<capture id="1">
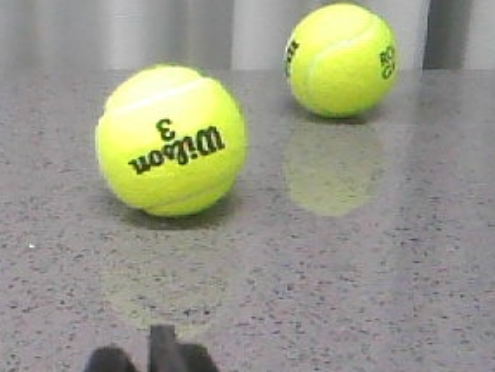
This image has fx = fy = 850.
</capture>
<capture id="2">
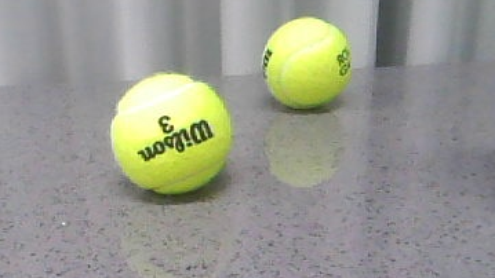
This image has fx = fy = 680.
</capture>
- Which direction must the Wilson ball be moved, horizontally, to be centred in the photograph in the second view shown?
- Right
